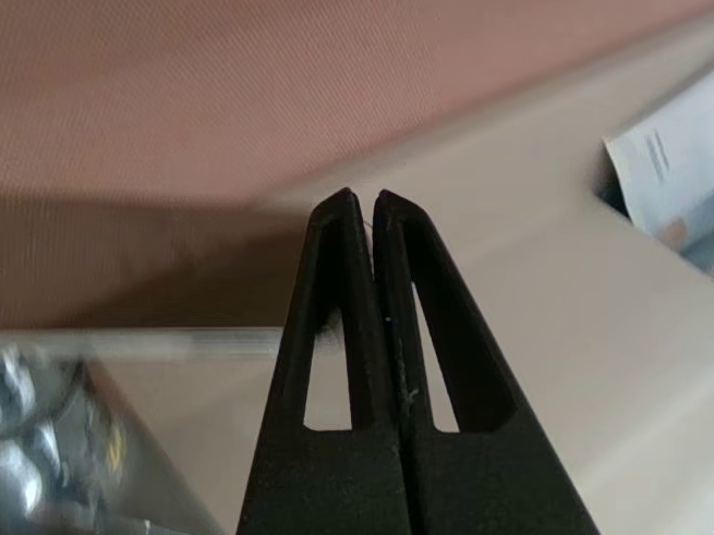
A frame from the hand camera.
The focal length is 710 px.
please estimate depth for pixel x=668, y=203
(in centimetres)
38.4 cm
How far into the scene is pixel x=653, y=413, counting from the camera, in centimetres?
32.2 cm
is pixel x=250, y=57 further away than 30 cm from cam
no
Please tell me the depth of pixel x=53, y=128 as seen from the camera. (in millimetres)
222 mm
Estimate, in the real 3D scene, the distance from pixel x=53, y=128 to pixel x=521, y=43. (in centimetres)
20.5 cm
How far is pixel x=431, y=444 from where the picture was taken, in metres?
0.082 m
